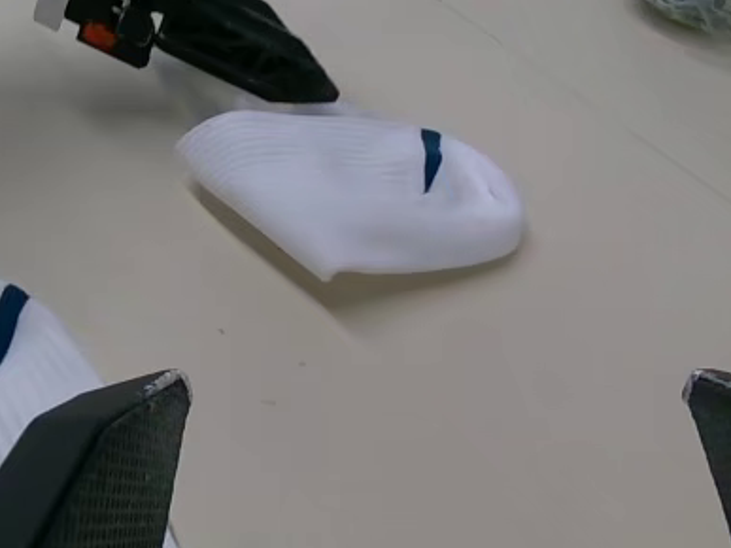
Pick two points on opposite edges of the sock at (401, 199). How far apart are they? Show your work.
Real size ≈ 11.8 cm
Edge pixels: (210, 191), (519, 205)
Apparent size = √((519 − 210)² + (205 − 191)²) = 309 px
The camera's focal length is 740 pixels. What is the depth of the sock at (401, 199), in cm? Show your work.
Depth = focal length × real size / apparent size = 740 × 11.8 / 309 = 28.3 cm
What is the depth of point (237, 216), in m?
0.277
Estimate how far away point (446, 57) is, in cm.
37.9
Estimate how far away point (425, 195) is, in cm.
28.5
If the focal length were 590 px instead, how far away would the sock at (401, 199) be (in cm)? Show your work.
Depth = focal length × real size / apparent size = 590 × 11.8 / 309 = 22.5 cm
